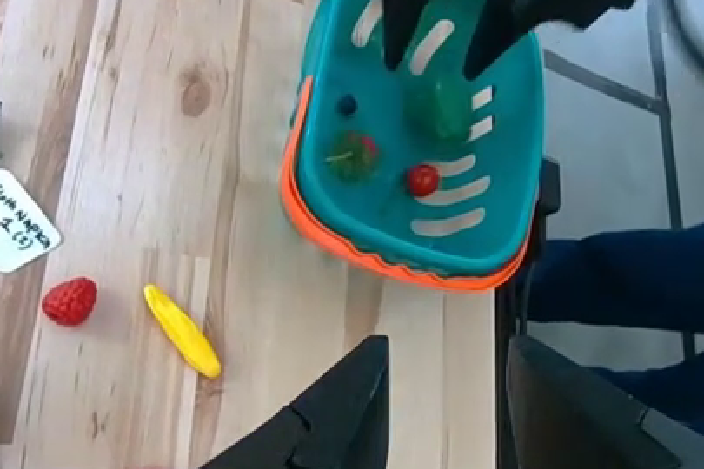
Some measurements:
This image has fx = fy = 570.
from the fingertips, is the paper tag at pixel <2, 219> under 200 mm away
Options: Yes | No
No

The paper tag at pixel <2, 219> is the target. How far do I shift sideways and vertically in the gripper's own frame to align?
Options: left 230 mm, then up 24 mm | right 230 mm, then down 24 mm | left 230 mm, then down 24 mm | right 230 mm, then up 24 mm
left 230 mm, then down 24 mm

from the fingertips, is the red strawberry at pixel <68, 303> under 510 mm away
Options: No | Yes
Yes

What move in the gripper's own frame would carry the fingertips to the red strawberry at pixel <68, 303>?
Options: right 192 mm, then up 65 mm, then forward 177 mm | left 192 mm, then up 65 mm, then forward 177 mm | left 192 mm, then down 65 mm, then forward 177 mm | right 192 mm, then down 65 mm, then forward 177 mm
left 192 mm, then down 65 mm, then forward 177 mm

